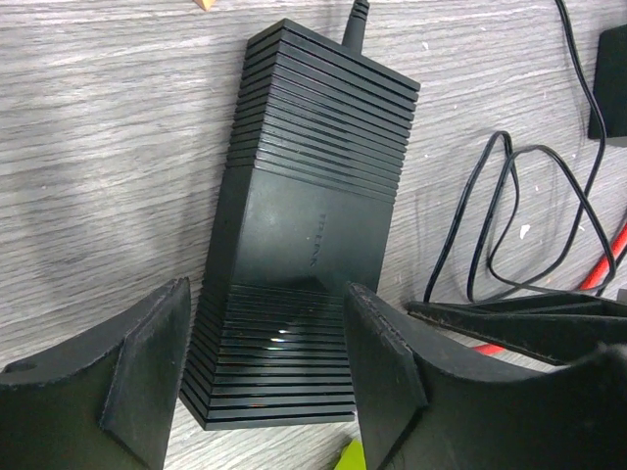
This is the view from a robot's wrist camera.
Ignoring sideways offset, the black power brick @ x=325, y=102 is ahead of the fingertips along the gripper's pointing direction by 5 cm.
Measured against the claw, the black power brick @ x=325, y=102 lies right.
